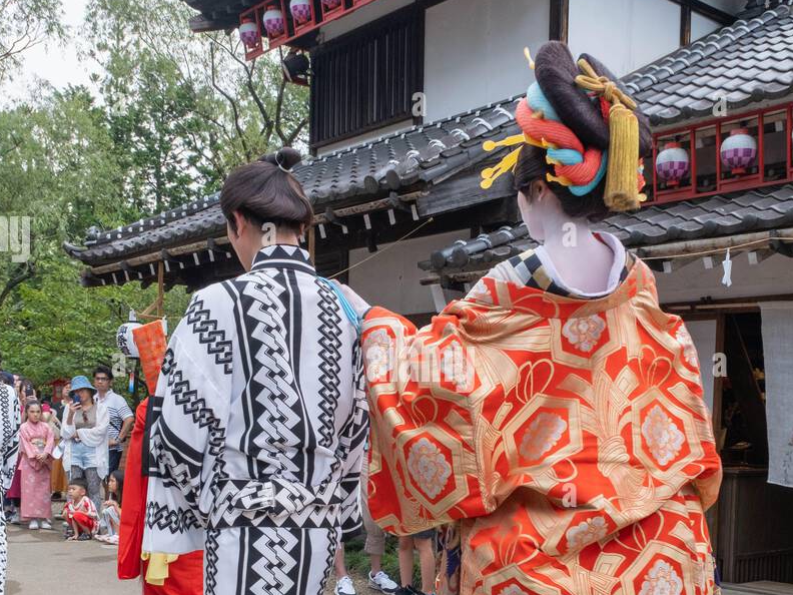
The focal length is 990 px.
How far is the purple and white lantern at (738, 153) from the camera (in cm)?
710.5
